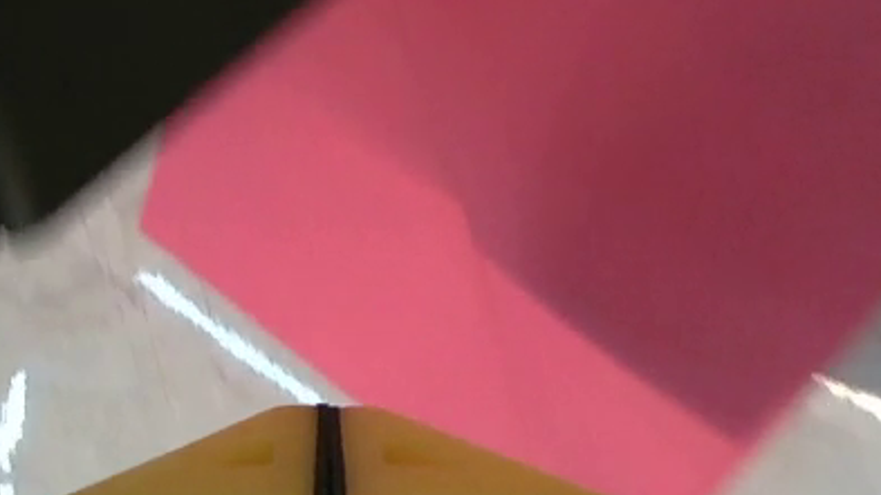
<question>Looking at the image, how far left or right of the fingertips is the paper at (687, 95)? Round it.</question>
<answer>Roughly 0.04 metres to the right.</answer>
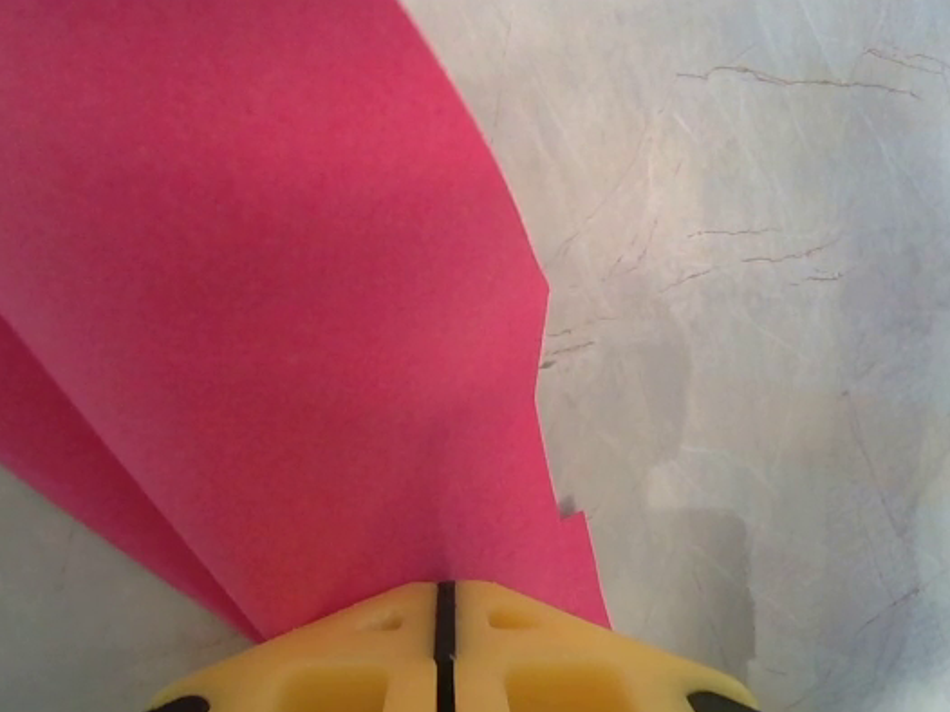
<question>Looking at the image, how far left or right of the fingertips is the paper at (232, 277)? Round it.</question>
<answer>Roughly 0.02 metres to the left.</answer>
